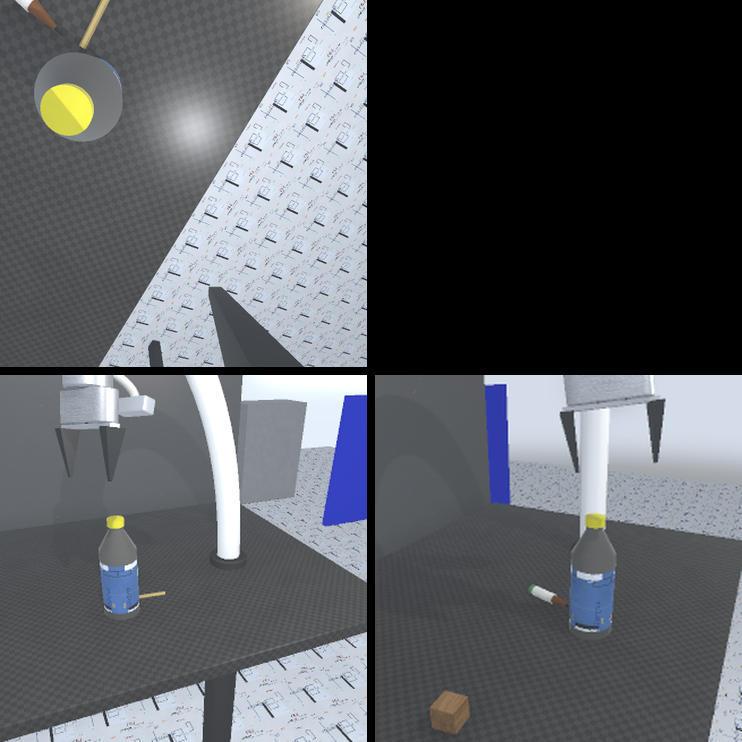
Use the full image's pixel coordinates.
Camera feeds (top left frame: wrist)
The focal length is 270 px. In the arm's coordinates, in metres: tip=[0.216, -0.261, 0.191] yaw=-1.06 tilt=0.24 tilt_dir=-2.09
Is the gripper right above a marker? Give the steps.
Marker: pixel (36, 9)
Spot straight below the gripper: (110, 133)
Gap right in the image ≈ -0.069 m
Gap up in the image ≈ 0.137 m
Image right, in the arm's axes = (cos(yaw), sin(yaw)) = (cos(-1.06), sin(-1.06)) = (0.489, -0.872)
Image up, in the arm's axes = (-sin(yaw), cos(yaw)) = (0.872, 0.489)
Move = gap right × image right + gap up × image up = -0.069 × (0.489, -0.872) + 0.137 × (0.872, 0.489) = (0.086, 0.127) m
Target = tip + move = (0.216, -0.261) + (0.086, 0.127) = (0.302, -0.134) m
Length of the move = √(0.086² + 0.127²) = 0.153 m
Lined up (within 0.02 m)? 0.153 ≥ 0.02, so no
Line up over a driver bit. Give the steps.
Driver bit: pixel (95, 20)
Spot straight below the gripper: (110, 133)
Gap right in the image ≈ -0.008 m
Gap up in the image ≈ 0.131 m
Image right, in the arm's axes = (cos(yaw), sin(yaw)) = (cos(-1.06), sin(-1.06)) = (0.489, -0.872)
Image up, in the arm's axes = (-sin(yaw), cos(yaw)) = (0.872, 0.489)
Move = gap right × image right + gap up × image up = -0.008 × (0.489, -0.872) + 0.131 × (0.872, 0.489) = (0.110, 0.071) m
Target = tip + move = (0.216, -0.261) + (0.110, 0.071) = (0.326, -0.190) m
Length of the move = √(0.110² + 0.071²) = 0.131 m
Lined up to begin with (within 0.02 m)? 0.131 ≥ 0.02, so no
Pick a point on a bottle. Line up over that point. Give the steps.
Bottle: pixel (73, 102)
Spot straight below the gripper: (110, 133)
Gap right in the image ≈ -0.011 m
Gap up in the image ≈ 0.064 m
Image right, in the arm's axes = (cos(yaw), sin(yaw)) = (cos(-1.06), sin(-1.06)) = (0.489, -0.872)
Image up, in the arm's axes = (-sin(yaw), cos(yaw)) = (0.872, 0.489)
Move = gap right × image right + gap up × image up = -0.011 × (0.489, -0.872) + 0.064 × (0.872, 0.489) = (0.050, 0.041) m
Target = tip + move = (0.216, -0.261) + (0.050, 0.041) = (0.266, -0.220) m
Length of the move = √(0.050² + 0.041²) = 0.065 m
Lined up to begin with (within 0.02 m)? 0.065 ≥ 0.02, so no
